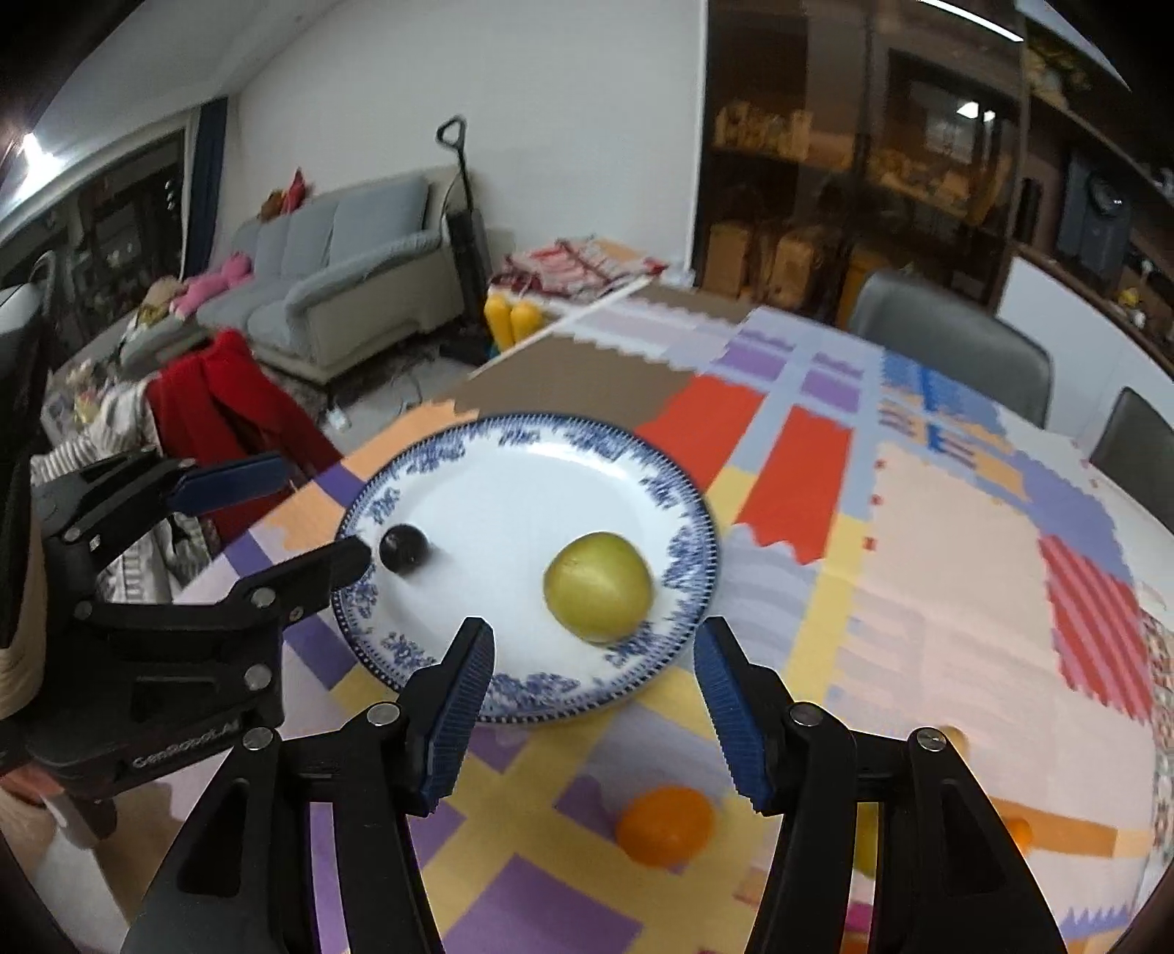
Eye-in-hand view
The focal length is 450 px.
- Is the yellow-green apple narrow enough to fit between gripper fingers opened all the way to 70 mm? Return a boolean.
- true
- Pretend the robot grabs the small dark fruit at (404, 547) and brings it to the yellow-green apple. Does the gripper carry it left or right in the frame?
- right
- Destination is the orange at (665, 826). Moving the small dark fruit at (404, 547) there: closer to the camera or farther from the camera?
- closer
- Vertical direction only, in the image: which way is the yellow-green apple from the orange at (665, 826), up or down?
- up
